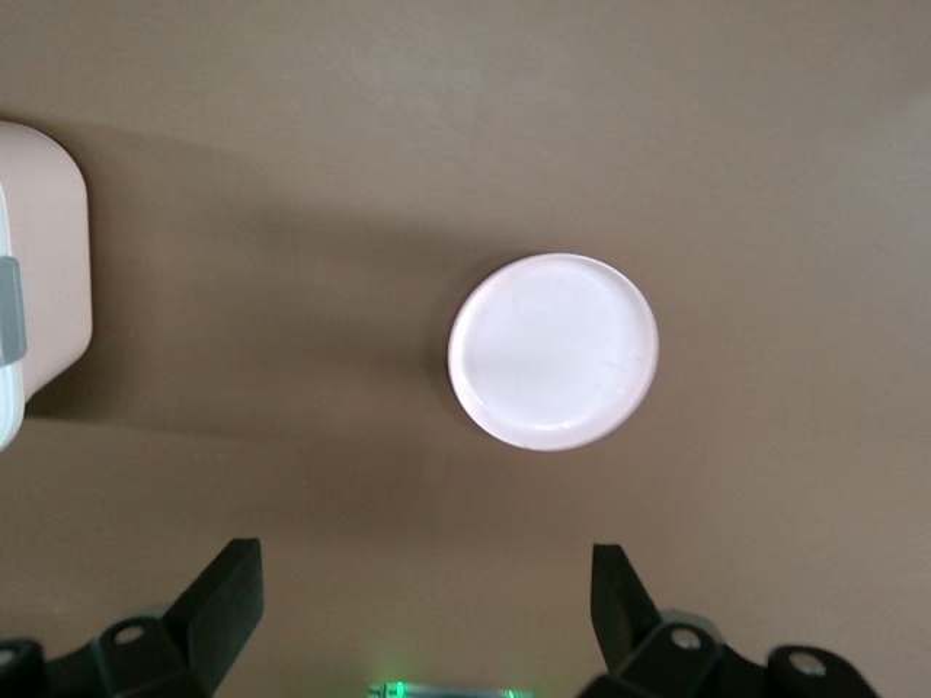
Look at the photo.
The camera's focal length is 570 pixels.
the pink plate real width:
19 cm
deeper of the pink plate and the box:
The pink plate
